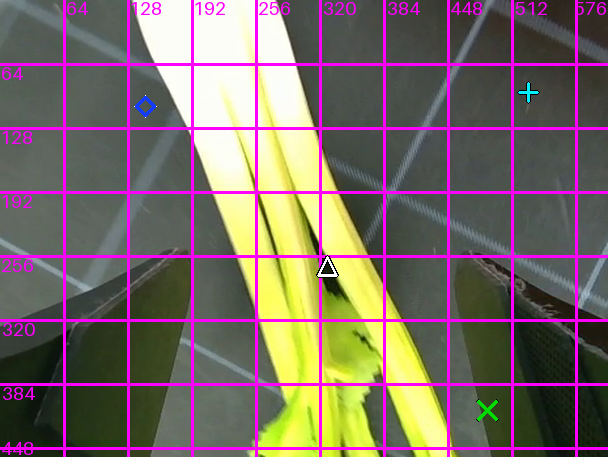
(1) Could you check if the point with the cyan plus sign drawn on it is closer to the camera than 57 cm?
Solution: Yes.
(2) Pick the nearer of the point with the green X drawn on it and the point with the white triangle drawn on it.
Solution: The point with the green X drawn on it.
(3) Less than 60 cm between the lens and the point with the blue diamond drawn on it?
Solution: Yes.
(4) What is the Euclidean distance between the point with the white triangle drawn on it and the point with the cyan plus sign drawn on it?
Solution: ~12.9 cm.
